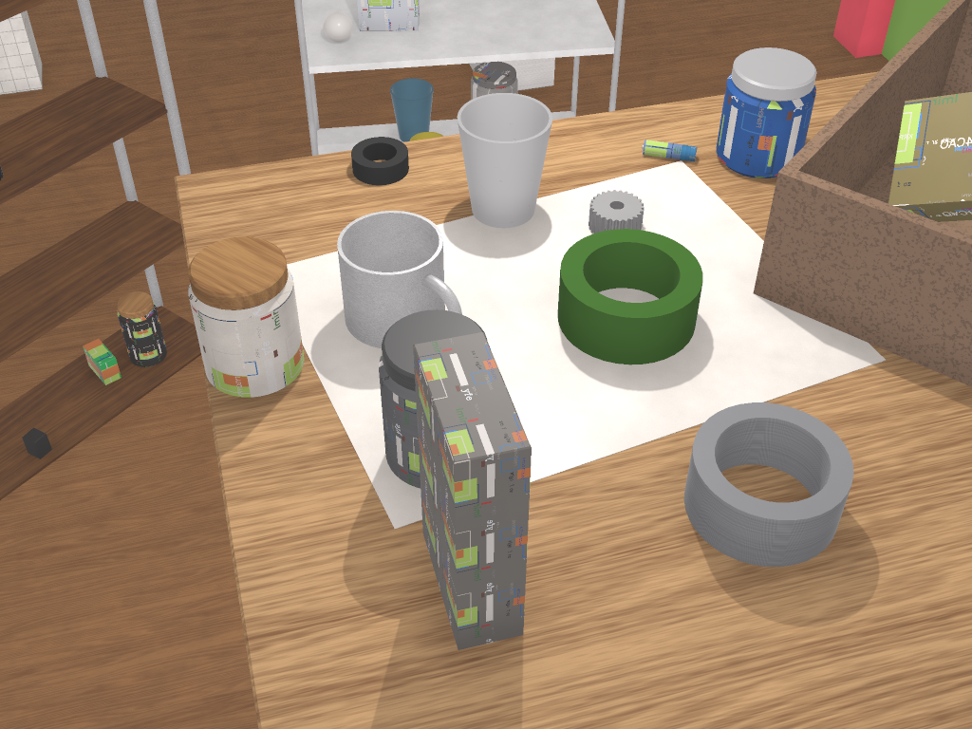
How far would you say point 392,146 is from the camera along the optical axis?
1101 millimetres

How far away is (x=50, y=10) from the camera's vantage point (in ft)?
10.992

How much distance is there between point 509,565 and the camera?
0.675 metres

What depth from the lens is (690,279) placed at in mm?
909

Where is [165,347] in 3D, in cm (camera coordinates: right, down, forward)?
(-62.3, -3.2, 227.1)

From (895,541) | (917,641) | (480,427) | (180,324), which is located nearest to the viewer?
(480,427)

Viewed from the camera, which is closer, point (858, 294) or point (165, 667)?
point (858, 294)

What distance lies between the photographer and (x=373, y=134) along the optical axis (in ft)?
7.561

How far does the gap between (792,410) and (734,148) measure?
36.2 centimetres

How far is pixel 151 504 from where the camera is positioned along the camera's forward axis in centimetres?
201.6

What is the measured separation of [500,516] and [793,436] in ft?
0.859

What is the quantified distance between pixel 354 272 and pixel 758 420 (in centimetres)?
31.5

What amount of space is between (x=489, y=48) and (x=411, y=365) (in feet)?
4.300

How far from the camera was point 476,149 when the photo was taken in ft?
3.211

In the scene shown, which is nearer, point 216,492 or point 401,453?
point 401,453

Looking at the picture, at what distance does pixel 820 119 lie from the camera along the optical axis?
1173mm

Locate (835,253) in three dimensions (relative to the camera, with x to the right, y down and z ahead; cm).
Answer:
(26.9, -8.5, 90.0)
